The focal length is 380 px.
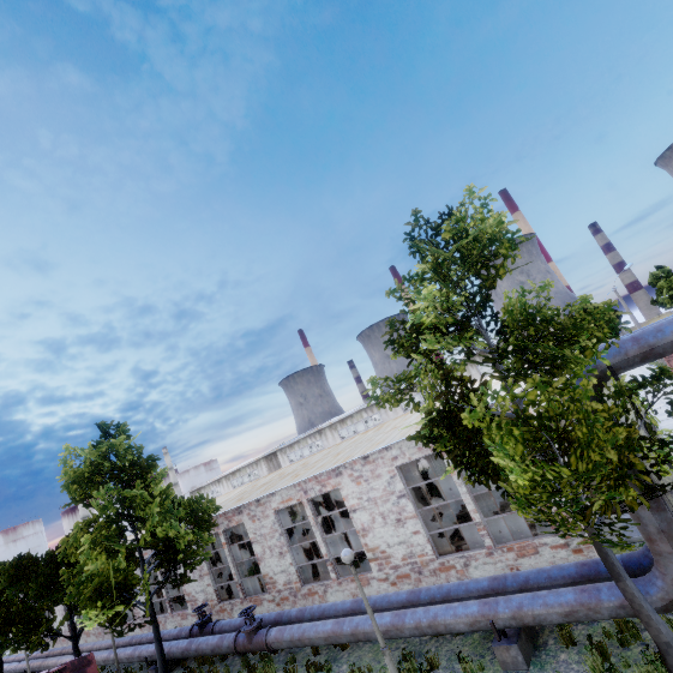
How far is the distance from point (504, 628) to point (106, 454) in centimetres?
1429

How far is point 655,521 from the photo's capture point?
669cm

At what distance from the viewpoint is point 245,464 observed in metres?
47.6

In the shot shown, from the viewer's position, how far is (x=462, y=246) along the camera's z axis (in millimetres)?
6968

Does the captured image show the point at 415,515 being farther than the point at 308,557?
No

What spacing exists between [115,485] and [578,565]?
14740 millimetres

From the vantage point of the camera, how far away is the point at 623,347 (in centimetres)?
699

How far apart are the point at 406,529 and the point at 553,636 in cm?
503

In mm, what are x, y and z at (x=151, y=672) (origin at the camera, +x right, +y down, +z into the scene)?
(-7602, 13859, 15172)

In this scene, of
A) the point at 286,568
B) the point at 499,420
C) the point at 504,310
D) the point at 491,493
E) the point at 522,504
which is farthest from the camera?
the point at 491,493

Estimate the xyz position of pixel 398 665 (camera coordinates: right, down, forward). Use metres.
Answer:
(1.61, 8.56, 9.68)

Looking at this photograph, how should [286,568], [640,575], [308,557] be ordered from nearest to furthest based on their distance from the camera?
[640,575] → [286,568] → [308,557]

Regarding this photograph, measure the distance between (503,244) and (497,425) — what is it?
11.3 ft

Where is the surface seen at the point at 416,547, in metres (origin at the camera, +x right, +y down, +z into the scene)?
(2.66, 7.07, 12.56)

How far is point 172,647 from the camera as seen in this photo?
47.6 feet

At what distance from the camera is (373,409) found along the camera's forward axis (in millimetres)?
38372

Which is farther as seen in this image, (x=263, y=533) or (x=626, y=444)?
(x=263, y=533)

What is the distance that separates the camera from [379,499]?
43.6 ft

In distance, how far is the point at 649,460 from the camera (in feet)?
21.4

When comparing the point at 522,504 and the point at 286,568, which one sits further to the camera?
the point at 286,568

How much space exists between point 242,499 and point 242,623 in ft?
17.2

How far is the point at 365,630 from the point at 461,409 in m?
7.27

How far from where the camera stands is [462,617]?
8.49m
